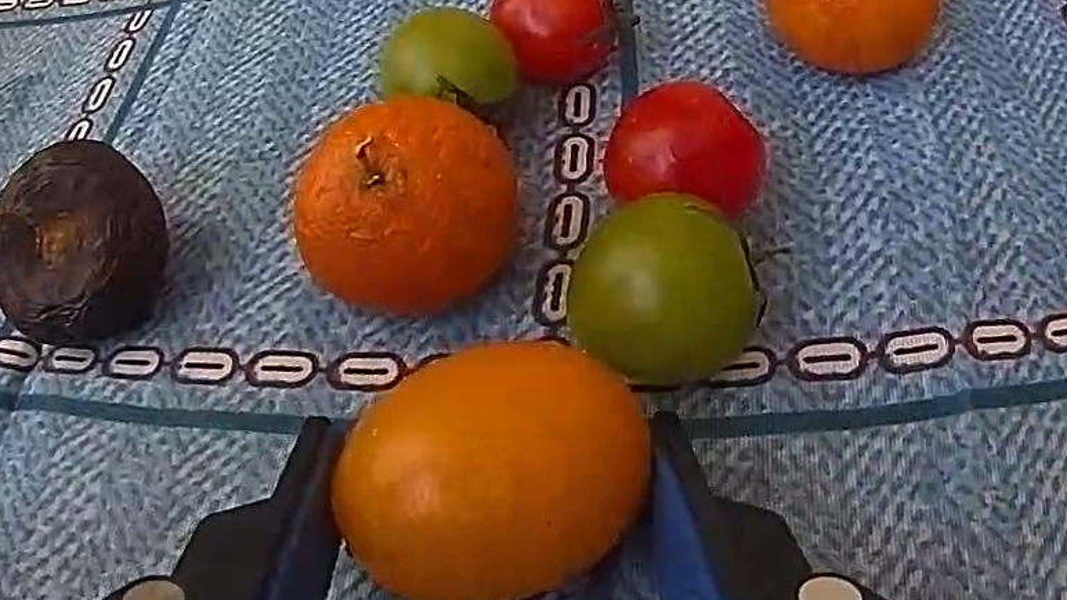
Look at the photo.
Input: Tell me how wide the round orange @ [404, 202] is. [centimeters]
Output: Around 3.8 centimeters, I'd say.
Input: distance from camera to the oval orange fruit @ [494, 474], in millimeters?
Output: About 100 millimeters.
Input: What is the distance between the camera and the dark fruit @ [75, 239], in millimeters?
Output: That's 147 millimeters.
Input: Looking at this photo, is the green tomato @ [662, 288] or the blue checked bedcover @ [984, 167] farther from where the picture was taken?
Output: The blue checked bedcover, it's more distant.
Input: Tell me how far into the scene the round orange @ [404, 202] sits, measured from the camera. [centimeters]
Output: Around 13.2 centimeters.
